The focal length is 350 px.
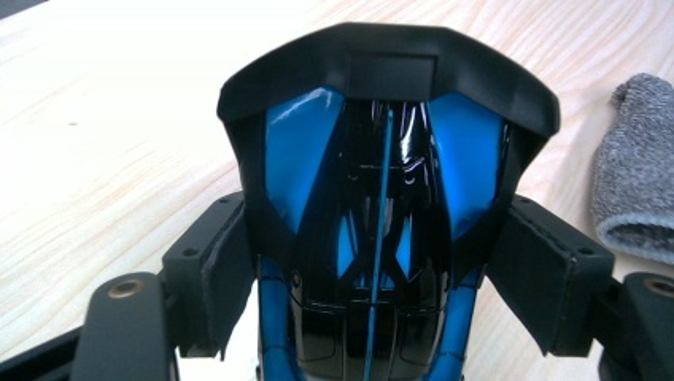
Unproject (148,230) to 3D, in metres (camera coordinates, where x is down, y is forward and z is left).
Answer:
(0.022, 0.186, 0.102)

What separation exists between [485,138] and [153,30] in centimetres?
27.5

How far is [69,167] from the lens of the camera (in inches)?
7.96

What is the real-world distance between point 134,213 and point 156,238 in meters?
0.022

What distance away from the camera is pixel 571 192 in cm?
20.4

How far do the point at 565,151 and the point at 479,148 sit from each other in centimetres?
18.6

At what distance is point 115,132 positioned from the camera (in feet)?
0.704

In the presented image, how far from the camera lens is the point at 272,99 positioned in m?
0.070

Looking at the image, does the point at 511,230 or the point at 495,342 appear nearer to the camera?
the point at 511,230

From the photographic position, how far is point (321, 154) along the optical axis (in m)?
0.073

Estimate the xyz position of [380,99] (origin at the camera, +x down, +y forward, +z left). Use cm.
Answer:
(-1.8, 6.6, -0.8)

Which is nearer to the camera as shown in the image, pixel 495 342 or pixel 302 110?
pixel 302 110

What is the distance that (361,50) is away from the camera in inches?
2.51

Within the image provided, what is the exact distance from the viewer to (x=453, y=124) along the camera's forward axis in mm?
70

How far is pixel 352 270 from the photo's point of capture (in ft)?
0.259

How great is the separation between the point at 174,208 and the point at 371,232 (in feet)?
0.501

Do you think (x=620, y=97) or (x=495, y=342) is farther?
(x=620, y=97)

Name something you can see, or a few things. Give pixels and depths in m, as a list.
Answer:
- grey cloth (636,191): 0.170 m
- blue-and-black gadget (382,208): 0.075 m
